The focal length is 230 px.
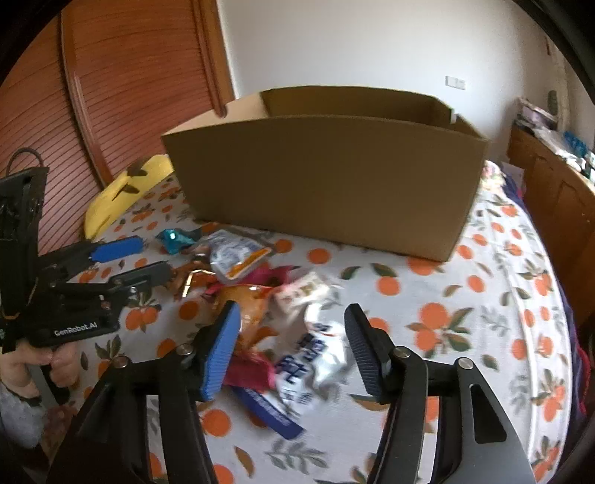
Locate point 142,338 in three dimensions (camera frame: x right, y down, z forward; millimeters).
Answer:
(-135, 85, 165)

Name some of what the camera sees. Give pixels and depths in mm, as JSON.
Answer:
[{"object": "blurred white-and-blue packet", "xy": [316, 357], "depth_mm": 126}]

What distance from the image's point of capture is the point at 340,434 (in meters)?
0.103

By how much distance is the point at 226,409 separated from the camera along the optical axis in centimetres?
12.2

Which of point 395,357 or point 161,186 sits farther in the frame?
point 161,186

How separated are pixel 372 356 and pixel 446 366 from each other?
0.104 feet

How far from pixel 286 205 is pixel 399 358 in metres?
0.164

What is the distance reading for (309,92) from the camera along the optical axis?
1.038 feet

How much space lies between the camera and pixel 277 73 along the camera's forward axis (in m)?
1.574

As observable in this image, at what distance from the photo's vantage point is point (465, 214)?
0.141 metres

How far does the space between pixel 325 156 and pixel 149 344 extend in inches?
8.40

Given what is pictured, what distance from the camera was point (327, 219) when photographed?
0.666 ft

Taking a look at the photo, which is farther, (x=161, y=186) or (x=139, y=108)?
(x=139, y=108)

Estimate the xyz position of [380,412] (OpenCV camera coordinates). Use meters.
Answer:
(0.056, 0.105, 0.109)

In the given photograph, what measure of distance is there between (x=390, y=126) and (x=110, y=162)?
0.838 m

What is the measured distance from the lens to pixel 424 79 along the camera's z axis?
1184mm

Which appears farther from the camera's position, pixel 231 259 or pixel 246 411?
pixel 231 259

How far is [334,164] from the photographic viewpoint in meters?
0.159
